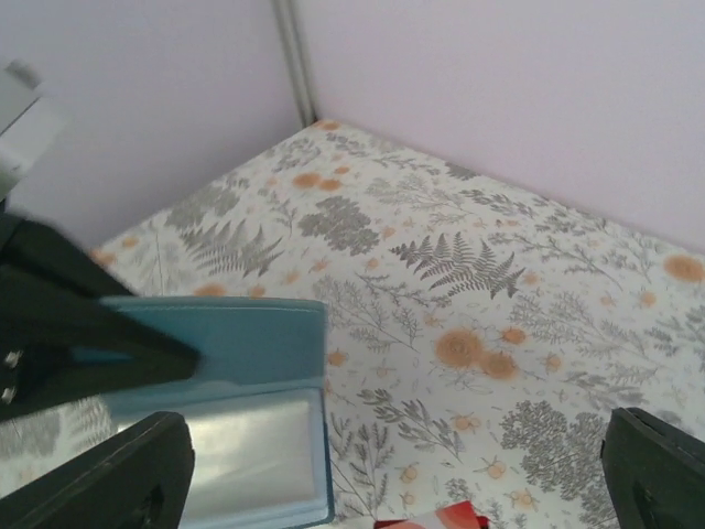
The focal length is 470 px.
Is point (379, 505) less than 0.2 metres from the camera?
no

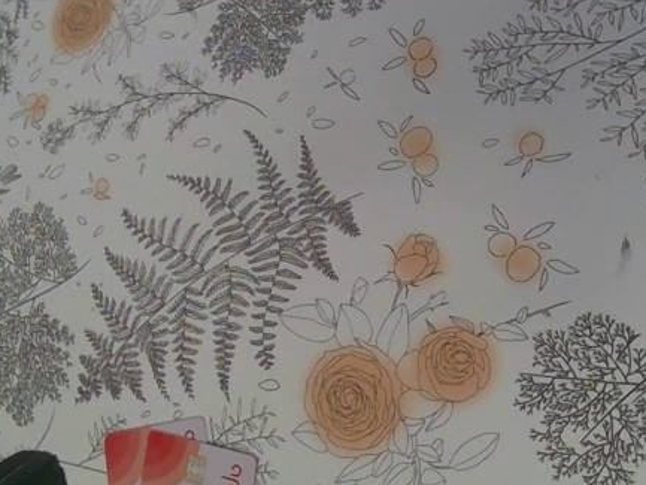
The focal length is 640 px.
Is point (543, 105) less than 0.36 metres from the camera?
yes

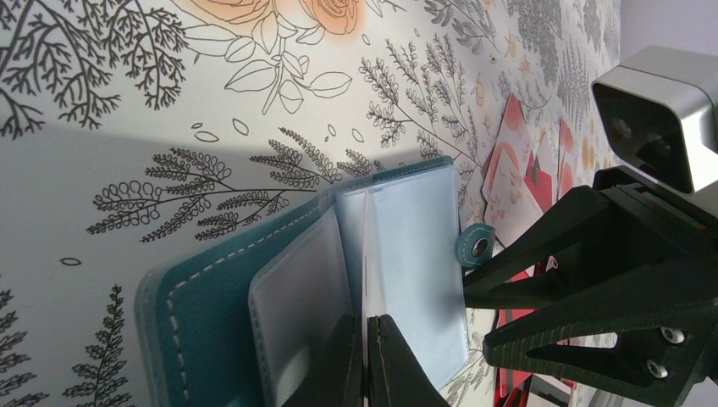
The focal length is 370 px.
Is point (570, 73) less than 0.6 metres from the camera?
yes

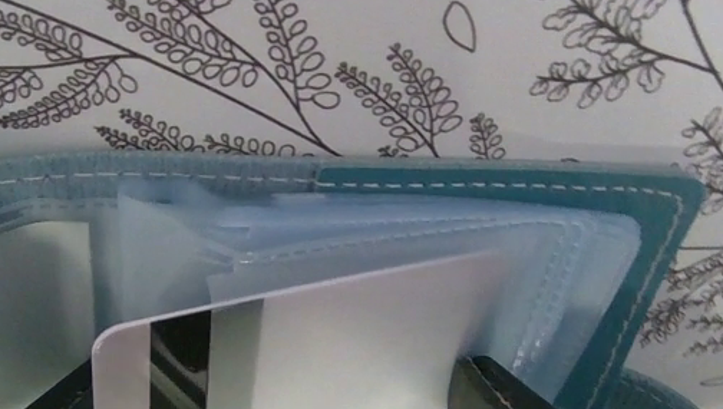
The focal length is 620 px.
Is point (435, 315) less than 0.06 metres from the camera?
no

